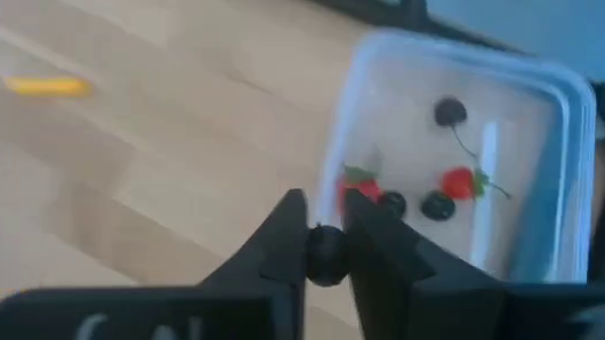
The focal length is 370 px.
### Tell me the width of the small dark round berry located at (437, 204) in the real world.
2.5 cm.

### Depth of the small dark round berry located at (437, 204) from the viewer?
29.5 cm.

